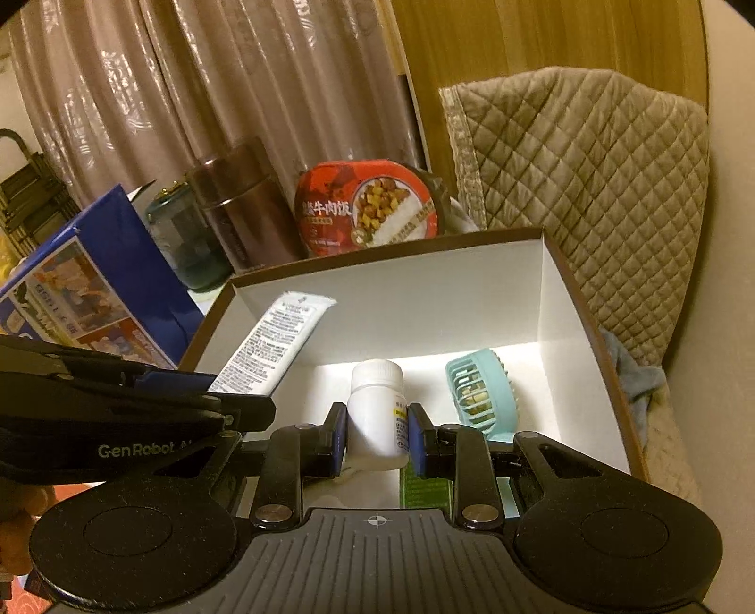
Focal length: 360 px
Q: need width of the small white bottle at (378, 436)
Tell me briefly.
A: The breadth of the small white bottle at (378, 436) is about 2.2 cm.
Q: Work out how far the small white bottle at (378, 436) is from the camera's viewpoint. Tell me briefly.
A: From the viewpoint of this photo, the small white bottle at (378, 436) is 12.2 cm away.
